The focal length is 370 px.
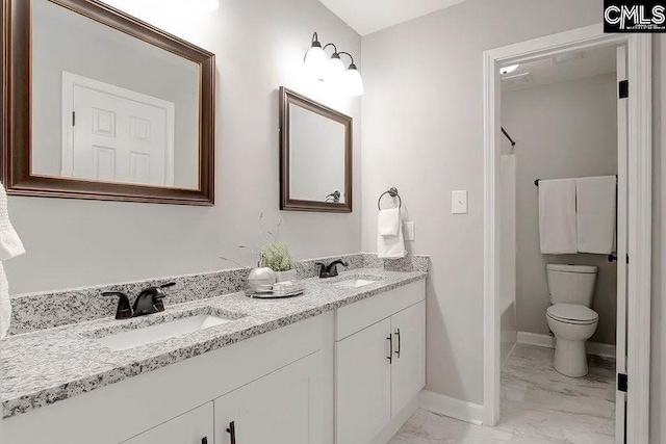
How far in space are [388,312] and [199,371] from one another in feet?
3.73

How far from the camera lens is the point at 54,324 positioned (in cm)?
109

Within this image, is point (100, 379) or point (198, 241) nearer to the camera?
point (100, 379)

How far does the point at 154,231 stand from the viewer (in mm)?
1376

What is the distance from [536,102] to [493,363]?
2560 millimetres

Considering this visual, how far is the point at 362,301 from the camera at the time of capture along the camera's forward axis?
1.66 metres

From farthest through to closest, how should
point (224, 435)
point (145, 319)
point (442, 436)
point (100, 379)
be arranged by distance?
point (442, 436), point (145, 319), point (224, 435), point (100, 379)

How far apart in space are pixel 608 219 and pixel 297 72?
9.21 ft

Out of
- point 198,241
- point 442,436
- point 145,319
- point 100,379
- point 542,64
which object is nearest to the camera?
point 100,379

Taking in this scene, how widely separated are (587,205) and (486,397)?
2.01m

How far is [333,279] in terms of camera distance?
2.12 meters

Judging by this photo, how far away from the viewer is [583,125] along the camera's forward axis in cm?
325

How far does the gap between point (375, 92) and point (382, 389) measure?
1.89 meters

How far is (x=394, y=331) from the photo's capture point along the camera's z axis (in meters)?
1.95

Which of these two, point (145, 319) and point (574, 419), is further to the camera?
point (574, 419)

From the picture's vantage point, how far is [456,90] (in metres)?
2.24

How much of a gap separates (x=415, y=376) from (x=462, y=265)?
717 mm

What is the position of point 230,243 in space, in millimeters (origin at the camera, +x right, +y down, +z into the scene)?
(-463, 99, 1664)

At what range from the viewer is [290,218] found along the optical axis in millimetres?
2002

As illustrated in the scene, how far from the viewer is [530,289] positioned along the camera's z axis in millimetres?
3506

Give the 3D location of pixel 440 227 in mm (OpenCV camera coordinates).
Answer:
(673, 32, 2299)

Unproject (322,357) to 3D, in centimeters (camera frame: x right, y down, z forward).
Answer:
(-4, 53, 143)

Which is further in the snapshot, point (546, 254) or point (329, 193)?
point (546, 254)
